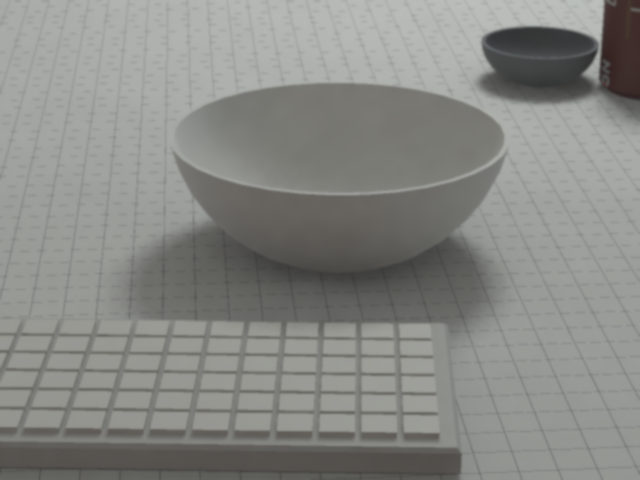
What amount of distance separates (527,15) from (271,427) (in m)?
0.781

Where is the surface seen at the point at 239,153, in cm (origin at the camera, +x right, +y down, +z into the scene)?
(-5.0, -5.3, 101.7)

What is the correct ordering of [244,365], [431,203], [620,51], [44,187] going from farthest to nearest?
1. [620,51]
2. [44,187]
3. [431,203]
4. [244,365]

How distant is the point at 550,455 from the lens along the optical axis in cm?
75.4

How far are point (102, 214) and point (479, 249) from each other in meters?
0.235

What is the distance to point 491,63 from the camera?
1256 millimetres

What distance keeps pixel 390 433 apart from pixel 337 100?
1.150 ft

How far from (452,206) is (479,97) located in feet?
1.163

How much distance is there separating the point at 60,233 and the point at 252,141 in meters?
0.132

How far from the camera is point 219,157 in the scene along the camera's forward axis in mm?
1004

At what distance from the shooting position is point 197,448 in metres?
0.735

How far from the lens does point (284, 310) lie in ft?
2.937

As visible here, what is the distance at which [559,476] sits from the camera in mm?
738

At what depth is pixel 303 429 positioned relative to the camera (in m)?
0.742

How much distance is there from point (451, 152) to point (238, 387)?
28.3 cm

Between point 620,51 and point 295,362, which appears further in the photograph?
point 620,51

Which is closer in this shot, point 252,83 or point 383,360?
point 383,360

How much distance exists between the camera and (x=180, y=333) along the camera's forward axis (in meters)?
0.831

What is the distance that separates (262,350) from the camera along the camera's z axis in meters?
0.814

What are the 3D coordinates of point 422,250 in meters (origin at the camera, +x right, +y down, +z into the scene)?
(0.058, 0.006, 0.927)

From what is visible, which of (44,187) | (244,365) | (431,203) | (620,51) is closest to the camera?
(244,365)

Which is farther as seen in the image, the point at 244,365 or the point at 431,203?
the point at 431,203

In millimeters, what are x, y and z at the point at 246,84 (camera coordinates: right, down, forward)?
(-56, -119, 1265)
